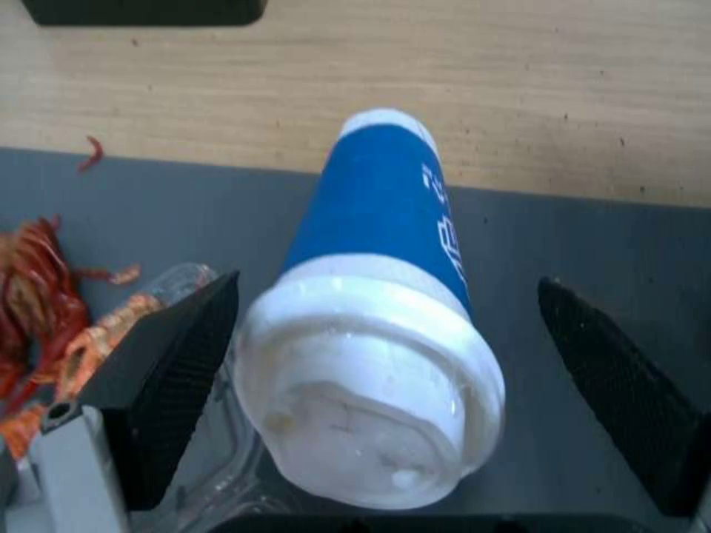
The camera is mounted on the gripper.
More than 60 mm between the camera and the cup at 378,311?
yes
More than 200 mm between the camera and the point at 330,53?
yes
More than 730 mm between the camera and the point at 128,72?
no
More than 100 mm between the camera and the point at 525,374?
yes
